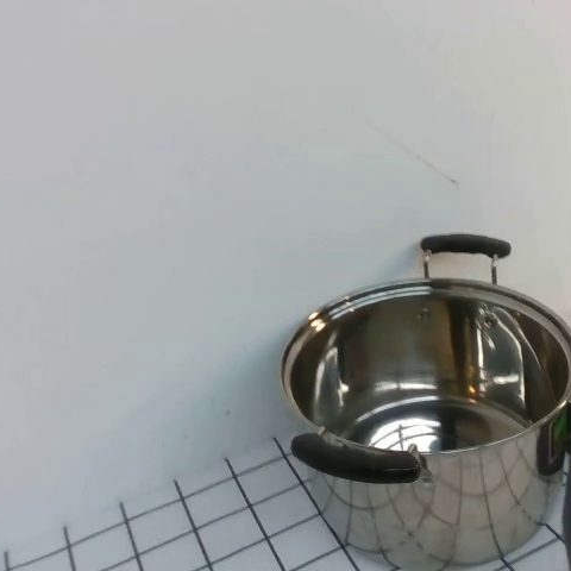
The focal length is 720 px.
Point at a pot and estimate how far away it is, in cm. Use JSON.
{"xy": [430, 387], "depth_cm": 69.9}
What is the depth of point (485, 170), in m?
0.68
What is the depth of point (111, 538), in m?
0.62
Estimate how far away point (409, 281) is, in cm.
67.7
